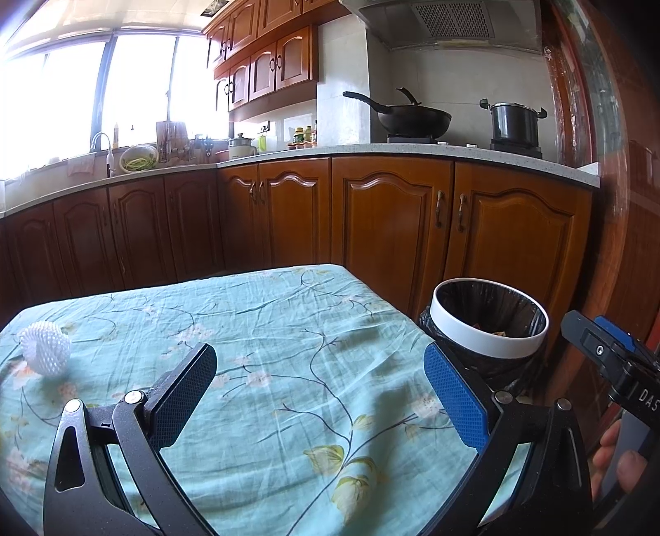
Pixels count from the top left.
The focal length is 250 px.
Input: Which is further into the scene, the surface at (457, 377) or the surface at (313, 376)? Reply in plain English.
Output: Between the surface at (457, 377) and the surface at (313, 376), the greater distance from the camera belongs to the surface at (313, 376).
Input: What's the depth of the surface at (492, 217) in this frame? [inches] Reply in plain English.
Output: The camera is separated from the surface at (492, 217) by 22.3 inches.
Input: What distance is the surface at (435, 414) from the camera at? [inches] Reply in plain English.
Output: The distance from the camera to the surface at (435, 414) is 7.1 inches.
Input: Report the point-to-point distance between the surface at (476, 230) and the surface at (457, 377). [inches] Reply in plain English.
Output: Going straight from the surface at (476, 230) to the surface at (457, 377) covers 26.8 inches.
